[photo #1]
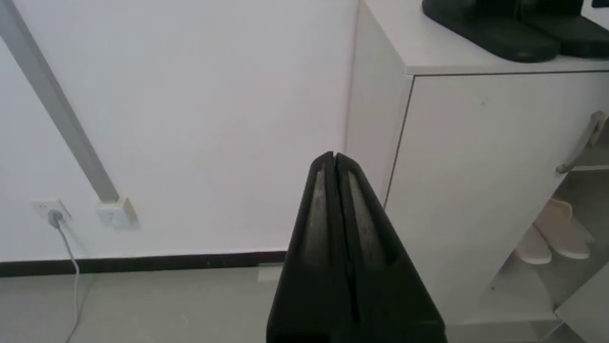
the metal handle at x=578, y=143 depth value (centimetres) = 46.2
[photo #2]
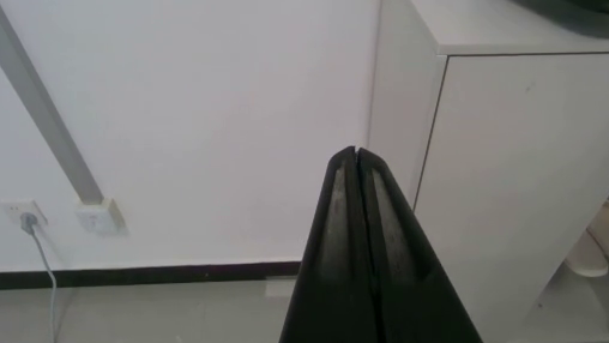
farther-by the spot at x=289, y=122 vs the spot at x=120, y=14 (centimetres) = 14.3
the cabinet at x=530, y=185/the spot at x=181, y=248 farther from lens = spot at x=181, y=248
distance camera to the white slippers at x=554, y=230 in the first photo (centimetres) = 77.6
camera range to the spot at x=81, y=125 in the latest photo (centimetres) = 80.2
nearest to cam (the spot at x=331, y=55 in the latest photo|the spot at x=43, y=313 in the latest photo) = spot at x=331, y=55 in the latest photo
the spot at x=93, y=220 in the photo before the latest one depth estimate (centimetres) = 97.0
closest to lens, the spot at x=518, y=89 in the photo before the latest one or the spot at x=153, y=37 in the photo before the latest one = spot at x=518, y=89 in the photo before the latest one
